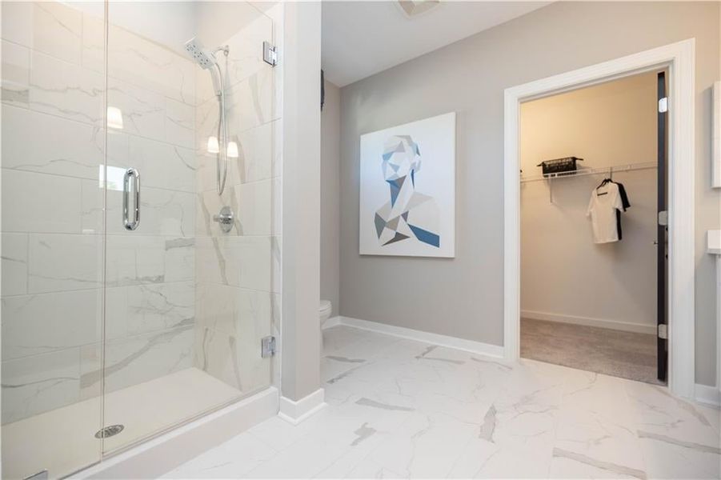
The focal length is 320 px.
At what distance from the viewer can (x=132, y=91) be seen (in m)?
1.87

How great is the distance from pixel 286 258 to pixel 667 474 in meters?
1.77

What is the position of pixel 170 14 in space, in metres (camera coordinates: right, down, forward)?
(-1.26, -1.49, 2.12)

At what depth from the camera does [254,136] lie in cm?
176

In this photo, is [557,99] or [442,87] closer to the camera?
[442,87]

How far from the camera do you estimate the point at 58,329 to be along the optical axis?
161 centimetres

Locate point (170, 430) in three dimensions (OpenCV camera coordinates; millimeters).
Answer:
(-755, 757, 1274)

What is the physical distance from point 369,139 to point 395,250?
3.67 feet

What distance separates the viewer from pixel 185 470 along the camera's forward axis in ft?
3.98

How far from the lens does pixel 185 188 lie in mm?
2102

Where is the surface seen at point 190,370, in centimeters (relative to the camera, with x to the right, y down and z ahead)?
(-108, 83, 204)

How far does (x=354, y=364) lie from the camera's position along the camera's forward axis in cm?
228

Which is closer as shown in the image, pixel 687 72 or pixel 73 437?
pixel 73 437

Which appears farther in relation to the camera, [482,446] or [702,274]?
[702,274]

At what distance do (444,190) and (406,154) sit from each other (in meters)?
0.50

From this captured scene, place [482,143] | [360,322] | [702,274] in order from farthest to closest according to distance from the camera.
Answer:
[360,322], [482,143], [702,274]

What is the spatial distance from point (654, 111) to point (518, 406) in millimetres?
3251

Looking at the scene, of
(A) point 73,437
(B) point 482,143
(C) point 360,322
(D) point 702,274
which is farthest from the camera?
(C) point 360,322

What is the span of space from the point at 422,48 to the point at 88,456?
3.24 metres

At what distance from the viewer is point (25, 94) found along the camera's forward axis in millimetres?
1499

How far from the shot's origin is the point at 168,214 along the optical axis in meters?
2.04

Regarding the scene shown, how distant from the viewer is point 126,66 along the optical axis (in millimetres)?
1822

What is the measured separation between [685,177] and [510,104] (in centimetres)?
112
